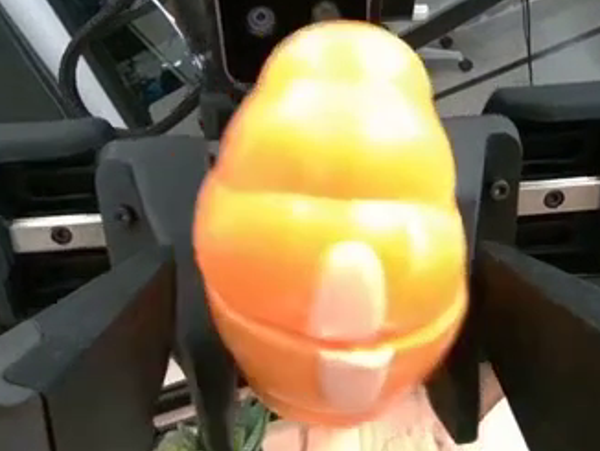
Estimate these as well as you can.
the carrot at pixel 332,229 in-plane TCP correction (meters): left by 0.00, up by 0.02
